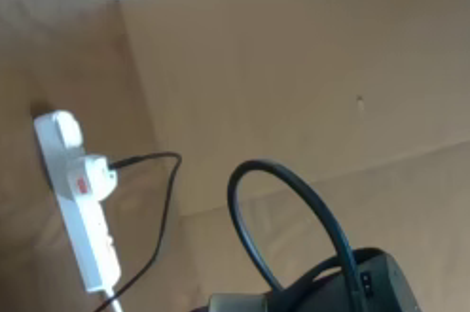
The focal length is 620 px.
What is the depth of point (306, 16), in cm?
106.7
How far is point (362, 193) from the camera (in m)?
1.070
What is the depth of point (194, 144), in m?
1.117
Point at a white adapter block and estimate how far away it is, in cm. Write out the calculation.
Pixel: (80, 173)
Edge pixels: (62, 113), (116, 280)
Size in the image = sqrt((116 - 62)^2 + (280 - 113)^2) = 176 px
Real size: about 20.7 cm
Distance from the camera = focal length * real size / size in the image = 620 * 20.7 / 176 = 72.9 cm
